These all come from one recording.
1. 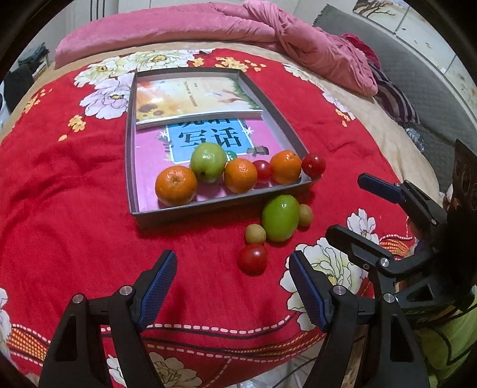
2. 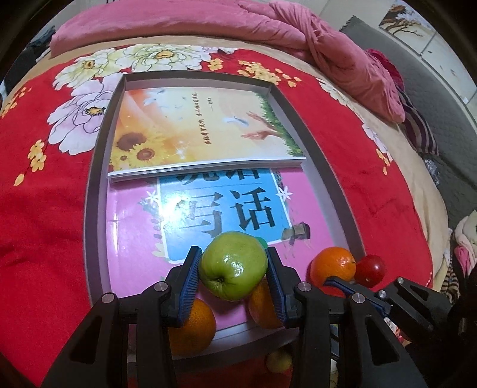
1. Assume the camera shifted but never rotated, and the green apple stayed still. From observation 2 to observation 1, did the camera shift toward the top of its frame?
No.
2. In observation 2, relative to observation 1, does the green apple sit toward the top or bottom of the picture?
Bottom.
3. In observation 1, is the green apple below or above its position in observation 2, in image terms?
Above.
